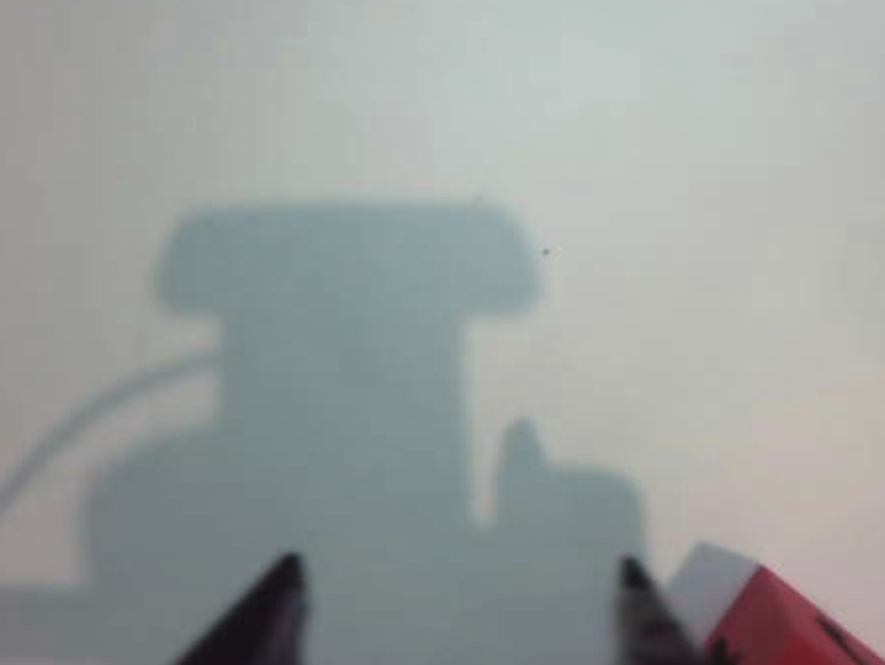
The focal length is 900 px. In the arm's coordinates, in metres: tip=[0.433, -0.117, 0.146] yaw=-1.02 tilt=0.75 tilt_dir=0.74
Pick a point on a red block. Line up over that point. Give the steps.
Red block: at (800, 660)
Going straight down, the gripper lands at: (580, 513)
Offset right in the picture ≈ 0.041 m
Offset up in the picture ≈ -0.018 m
Picture right, in the arm's axes = (cos(yaw), sin(yaw)) = (cos(-1.02), sin(-1.02)) = (0.523, -0.852)
Picture up, in the arm's axes = (-sin(yaw), cos(yaw)) = (0.852, 0.523)
Move = offset right * picture right + offset up * picture up = 0.041 * (0.523, -0.852) + (-0.018) * (0.852, 0.523) = (0.006, -0.044) m
New position = tip + move = (0.433, -0.117) + (0.006, -0.044) = (0.439, -0.161) m
Length of the move = sqrt(0.006^2 + (-0.044)^2) = 0.044 m
Lined up before moving (within 0.02 m)? 0.044 >= 0.02, so no
